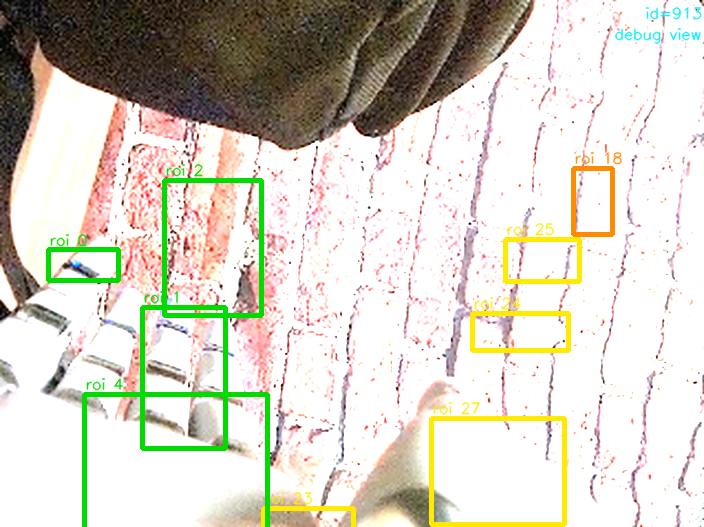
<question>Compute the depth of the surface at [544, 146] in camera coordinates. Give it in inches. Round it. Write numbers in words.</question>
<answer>Twenty-seven inches.</answer>
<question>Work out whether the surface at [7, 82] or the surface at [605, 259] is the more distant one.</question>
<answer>The surface at [605, 259].</answer>
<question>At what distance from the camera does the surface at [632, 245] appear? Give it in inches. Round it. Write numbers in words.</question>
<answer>Twenty-nine inches.</answer>
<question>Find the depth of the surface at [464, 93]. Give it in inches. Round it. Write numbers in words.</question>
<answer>Twenty-six inches.</answer>
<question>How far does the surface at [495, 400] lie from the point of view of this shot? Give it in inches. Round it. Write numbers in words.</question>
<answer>Twenty-five inches.</answer>
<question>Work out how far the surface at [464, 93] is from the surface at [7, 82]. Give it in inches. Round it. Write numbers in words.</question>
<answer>Twenty-two inches.</answer>
